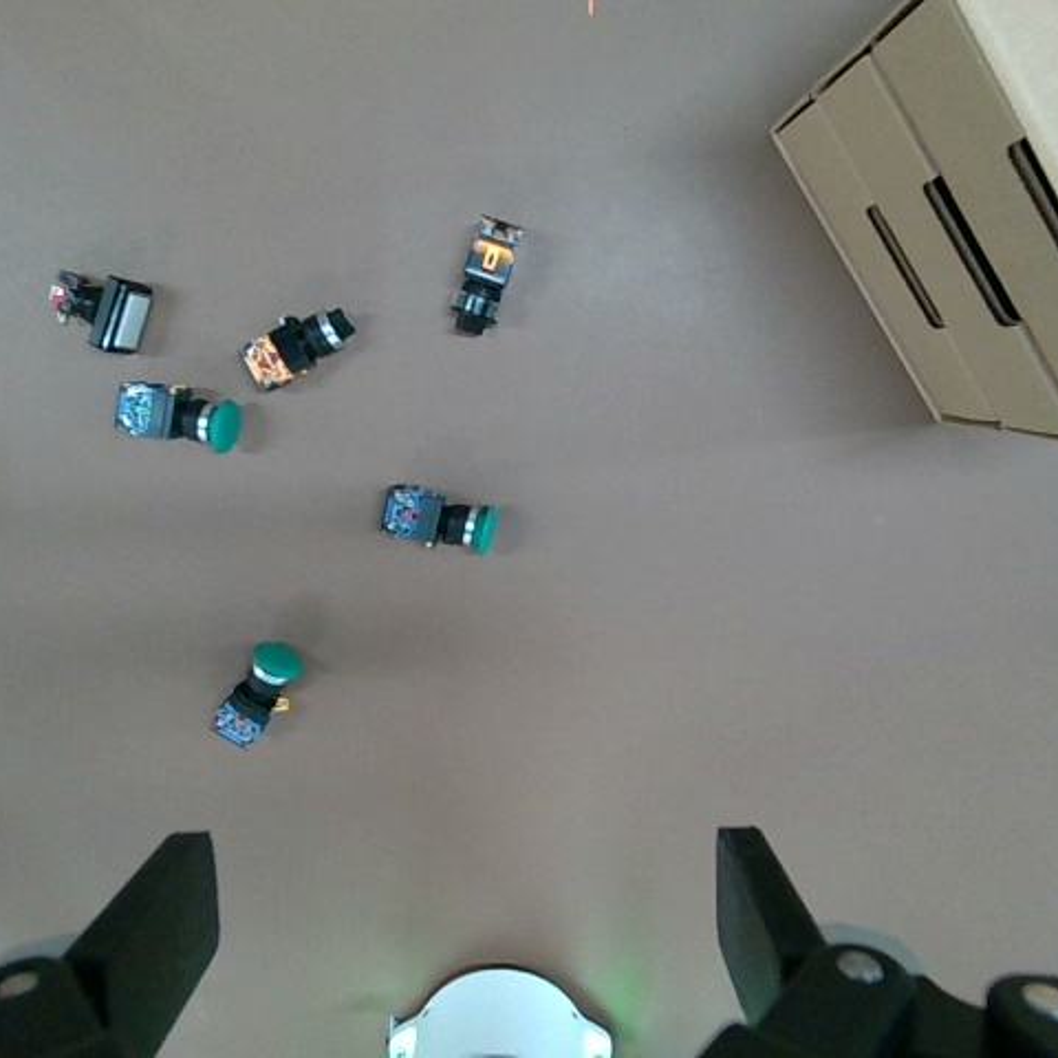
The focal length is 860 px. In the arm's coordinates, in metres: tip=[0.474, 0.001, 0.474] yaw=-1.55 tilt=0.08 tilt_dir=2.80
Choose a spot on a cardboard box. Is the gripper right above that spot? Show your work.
Cardboard box: pixel (1006, 164)
Going straight down, the gripper lands at: (520, 490)
Error right in the image: about 0.223 m
Error up in the image: about 0.176 m
Image right, in the arm's axes = (cos(yaw), sin(yaw)) = (cos(-1.55), sin(-1.55)) = (0.021, -1.000)
Image up, in the arm's axes = (-sin(yaw), cos(yaw)) = (1.000, 0.021)
Move = error right * image right + error up * image up = 0.223 * (0.021, -1.000) + 0.176 * (1.000, 0.021) = (0.181, -0.219) m
Target = tip + move = (0.474, 0.001) + (0.181, -0.219) = (0.655, -0.218) m
Length of the move = sqrt(0.181^2 + (-0.219)^2) = 0.284 m
Lined up (within 0.02 m)? 0.284 >= 0.02, so no
